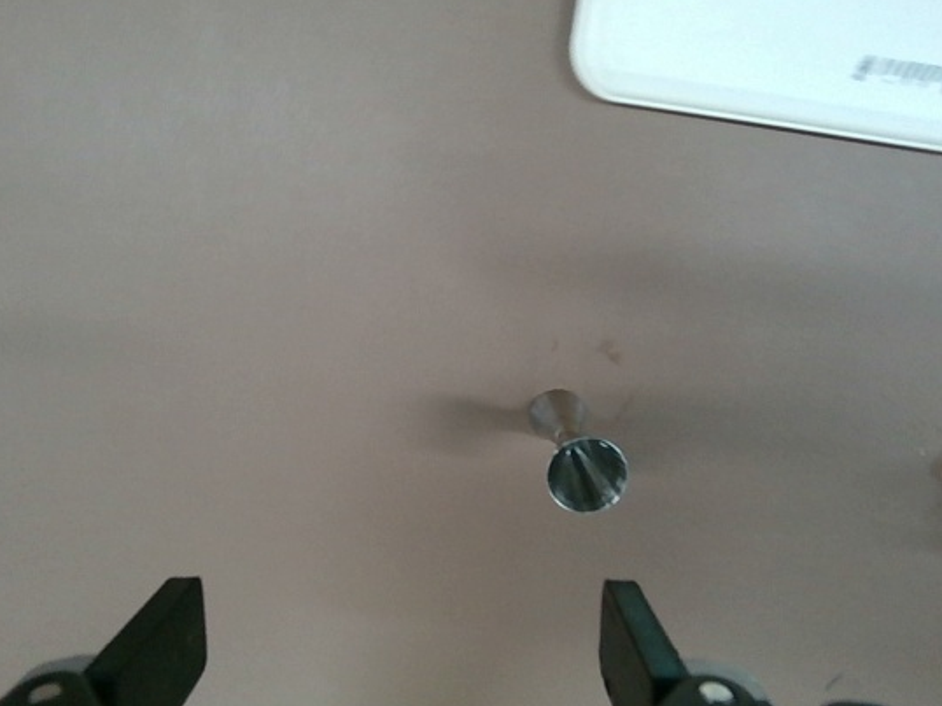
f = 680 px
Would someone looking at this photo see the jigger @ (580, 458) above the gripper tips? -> yes
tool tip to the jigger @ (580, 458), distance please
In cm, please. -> ~24.7 centimeters
